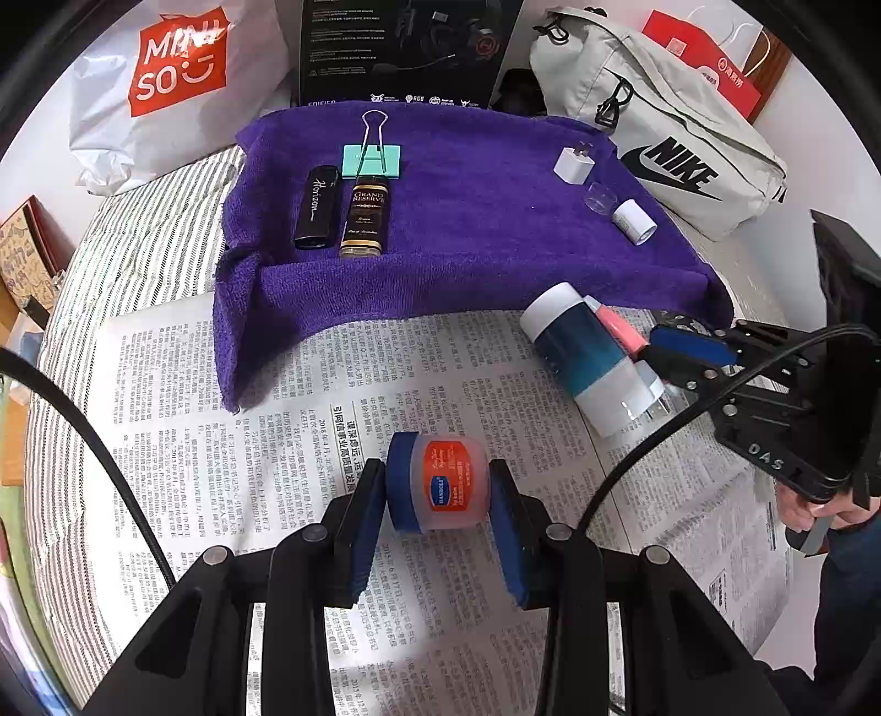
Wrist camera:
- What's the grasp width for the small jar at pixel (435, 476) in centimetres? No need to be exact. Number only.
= 3
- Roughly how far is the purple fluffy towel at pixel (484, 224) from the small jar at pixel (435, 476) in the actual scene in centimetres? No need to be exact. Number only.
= 17
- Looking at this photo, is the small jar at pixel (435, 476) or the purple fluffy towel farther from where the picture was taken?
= purple fluffy towel
